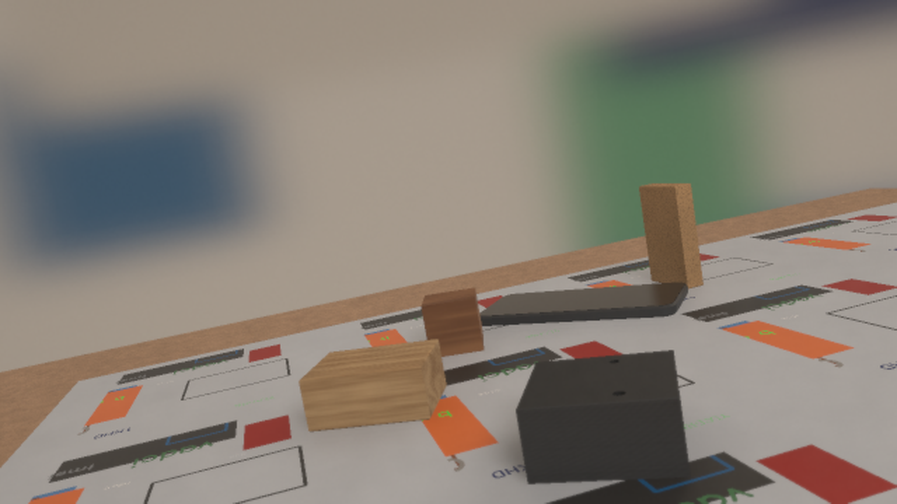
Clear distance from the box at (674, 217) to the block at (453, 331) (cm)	16.9 centimetres
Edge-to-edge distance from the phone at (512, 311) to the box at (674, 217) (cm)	0.8 centimetres
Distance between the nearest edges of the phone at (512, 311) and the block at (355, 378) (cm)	13.3 centimetres
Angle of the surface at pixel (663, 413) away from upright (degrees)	0 deg
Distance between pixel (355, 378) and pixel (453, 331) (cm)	12.4 centimetres
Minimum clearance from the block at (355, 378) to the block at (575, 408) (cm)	6.7 centimetres
